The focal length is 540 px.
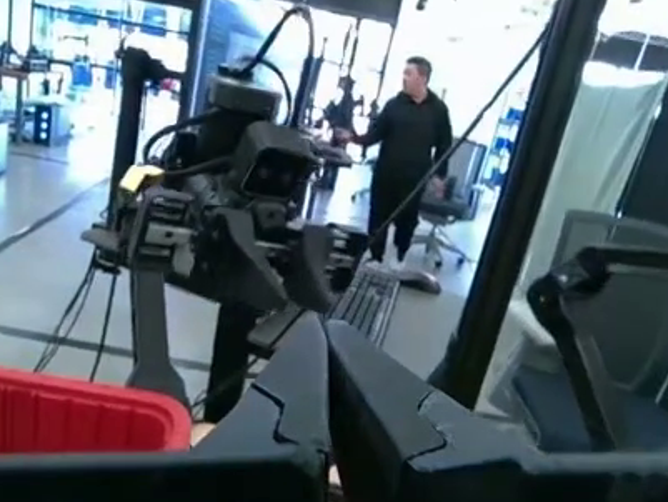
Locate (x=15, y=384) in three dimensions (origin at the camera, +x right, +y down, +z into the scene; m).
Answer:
(-0.318, 0.134, 0.507)

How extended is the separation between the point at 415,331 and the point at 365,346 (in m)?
1.087

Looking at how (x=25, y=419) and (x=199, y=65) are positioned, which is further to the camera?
(x=199, y=65)

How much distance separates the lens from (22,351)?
2.164 metres

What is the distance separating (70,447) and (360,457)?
544 mm

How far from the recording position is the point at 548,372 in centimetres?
195.3

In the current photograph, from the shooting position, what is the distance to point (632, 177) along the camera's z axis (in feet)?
10.916

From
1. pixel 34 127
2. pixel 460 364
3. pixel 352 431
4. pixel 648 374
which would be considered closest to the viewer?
pixel 352 431

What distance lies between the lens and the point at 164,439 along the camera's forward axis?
507mm

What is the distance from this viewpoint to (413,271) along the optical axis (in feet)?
4.974

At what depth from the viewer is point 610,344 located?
6.542 ft

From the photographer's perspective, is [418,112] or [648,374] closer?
[648,374]

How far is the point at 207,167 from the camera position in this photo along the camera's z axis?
1.507 feet

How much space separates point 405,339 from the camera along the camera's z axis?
43.61 inches

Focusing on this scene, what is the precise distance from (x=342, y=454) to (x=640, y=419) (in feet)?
6.723

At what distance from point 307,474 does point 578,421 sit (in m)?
1.886

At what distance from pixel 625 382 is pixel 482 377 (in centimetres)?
163.4

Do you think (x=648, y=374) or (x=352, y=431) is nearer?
(x=352, y=431)

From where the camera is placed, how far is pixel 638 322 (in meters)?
1.967

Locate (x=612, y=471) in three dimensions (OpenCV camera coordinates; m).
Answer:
(0.018, 0.015, 0.038)

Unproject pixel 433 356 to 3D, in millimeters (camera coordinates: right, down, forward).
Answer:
(189, 202, 1069)

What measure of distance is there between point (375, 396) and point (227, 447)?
2.4 centimetres

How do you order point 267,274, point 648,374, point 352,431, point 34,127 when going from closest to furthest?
1. point 352,431
2. point 267,274
3. point 648,374
4. point 34,127
